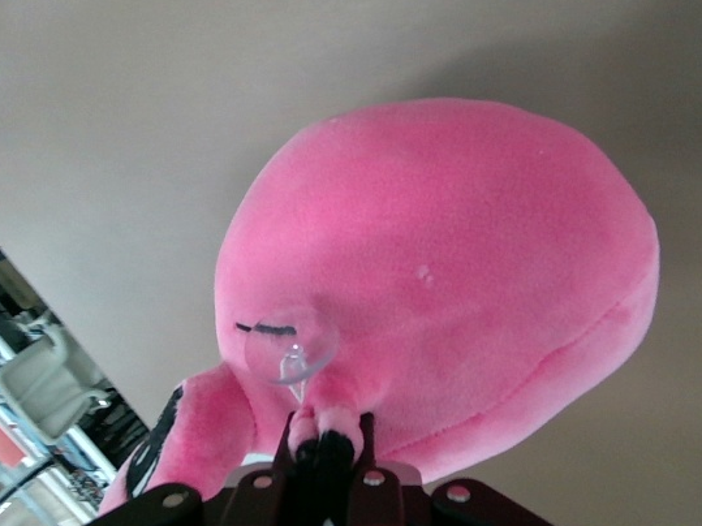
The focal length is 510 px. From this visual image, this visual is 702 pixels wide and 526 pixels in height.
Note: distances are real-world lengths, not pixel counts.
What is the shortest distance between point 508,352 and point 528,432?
33 millimetres

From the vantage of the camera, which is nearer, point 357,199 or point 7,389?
point 357,199

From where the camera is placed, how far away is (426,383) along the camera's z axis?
6.37 inches

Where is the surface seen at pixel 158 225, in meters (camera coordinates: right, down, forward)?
(-0.319, -0.062, 0.840)

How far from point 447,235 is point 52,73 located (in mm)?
816

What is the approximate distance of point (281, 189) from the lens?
0.177 metres

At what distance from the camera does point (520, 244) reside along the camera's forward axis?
159 mm

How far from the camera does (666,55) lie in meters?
0.333

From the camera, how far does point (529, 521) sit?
10.0 cm

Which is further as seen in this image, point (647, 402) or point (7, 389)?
point (7, 389)

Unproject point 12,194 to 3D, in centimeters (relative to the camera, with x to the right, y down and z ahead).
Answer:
(-74.5, -15.1, 111.7)

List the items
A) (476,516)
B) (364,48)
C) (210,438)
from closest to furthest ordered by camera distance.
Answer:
(476,516)
(210,438)
(364,48)

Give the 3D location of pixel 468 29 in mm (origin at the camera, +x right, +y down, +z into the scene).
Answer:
(93, -186, 394)

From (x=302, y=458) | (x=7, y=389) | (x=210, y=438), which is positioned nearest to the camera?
(x=302, y=458)

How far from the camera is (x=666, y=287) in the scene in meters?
0.426

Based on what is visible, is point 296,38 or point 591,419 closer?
point 296,38

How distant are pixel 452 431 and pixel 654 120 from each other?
314 mm

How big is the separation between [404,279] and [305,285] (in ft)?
0.107

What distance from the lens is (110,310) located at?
1.194 meters

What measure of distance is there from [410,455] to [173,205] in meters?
0.696

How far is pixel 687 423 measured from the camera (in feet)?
1.628

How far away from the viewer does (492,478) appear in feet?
2.407

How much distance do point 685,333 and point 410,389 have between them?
39.6 cm
